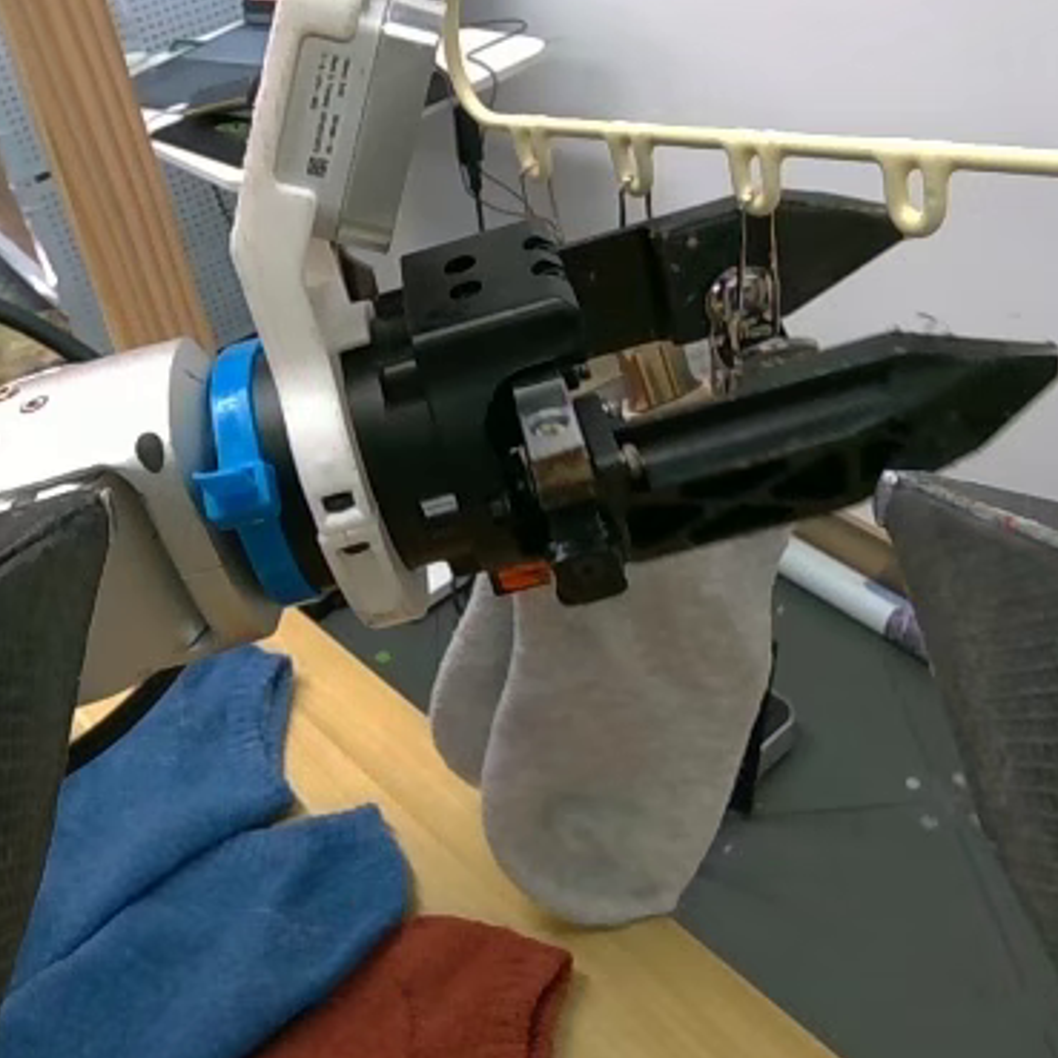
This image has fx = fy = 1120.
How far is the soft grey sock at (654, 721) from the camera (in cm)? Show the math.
Real size ≈ 7.4 cm
Endpoints: (505, 692), (747, 740)
Apparent size = √((747 - 505)² + (740 - 692)²) = 247 px
Distance = focal length × real size / apparent size = 1120 × 7.4 / 247 = 33.6 cm
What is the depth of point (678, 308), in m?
0.230
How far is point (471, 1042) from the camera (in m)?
0.328
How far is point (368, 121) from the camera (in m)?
0.185
